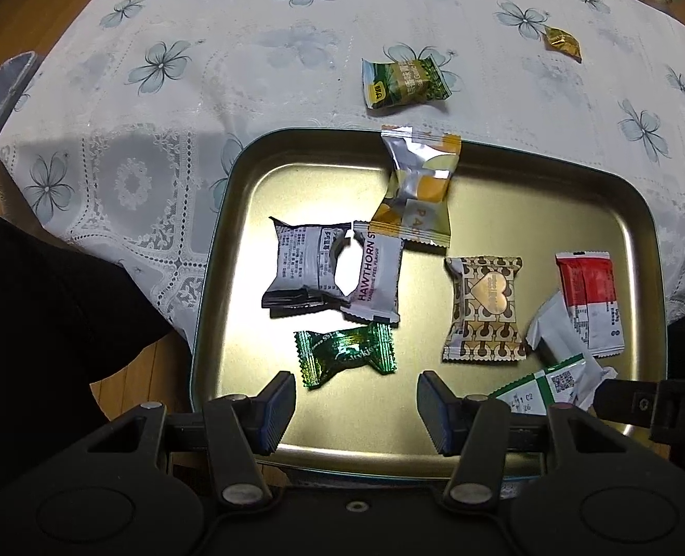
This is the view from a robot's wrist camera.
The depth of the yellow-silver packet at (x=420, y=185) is 23.1 centimeters.
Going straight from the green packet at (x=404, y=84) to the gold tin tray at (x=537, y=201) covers 13.5 centimeters.
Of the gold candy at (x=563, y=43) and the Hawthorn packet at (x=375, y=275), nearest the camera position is the Hawthorn packet.
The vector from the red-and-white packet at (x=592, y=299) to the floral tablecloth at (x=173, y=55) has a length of 42.9 centimeters.
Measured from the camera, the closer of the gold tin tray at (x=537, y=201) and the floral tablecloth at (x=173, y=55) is the gold tin tray.
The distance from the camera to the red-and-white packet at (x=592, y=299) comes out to 23.0 centimeters.
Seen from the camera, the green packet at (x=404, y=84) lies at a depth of 27.1 centimeters.
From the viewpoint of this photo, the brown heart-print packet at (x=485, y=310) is 23.1 centimeters away.
